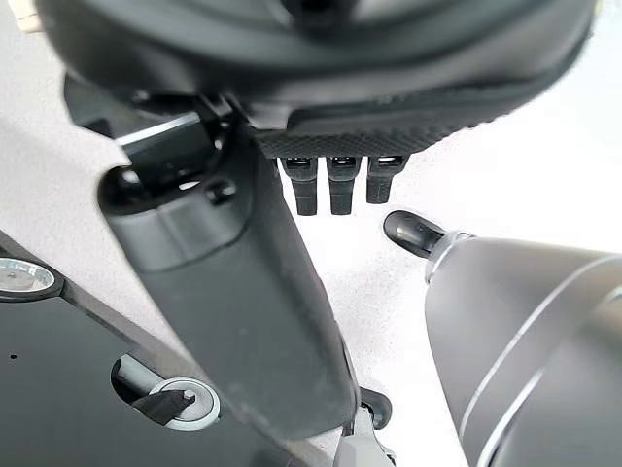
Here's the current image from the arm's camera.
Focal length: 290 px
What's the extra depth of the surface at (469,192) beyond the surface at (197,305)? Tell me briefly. The surface at (469,192) sits 47.0 cm further back.
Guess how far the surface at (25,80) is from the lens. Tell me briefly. 73.0 cm or so.
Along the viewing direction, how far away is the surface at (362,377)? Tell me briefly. Approximately 57.6 cm.
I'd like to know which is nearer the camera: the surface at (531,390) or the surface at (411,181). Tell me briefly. the surface at (531,390)
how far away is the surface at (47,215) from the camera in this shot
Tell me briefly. Roughly 70.8 cm.
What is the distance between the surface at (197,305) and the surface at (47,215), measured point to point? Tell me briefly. They're about 89.3 cm apart.
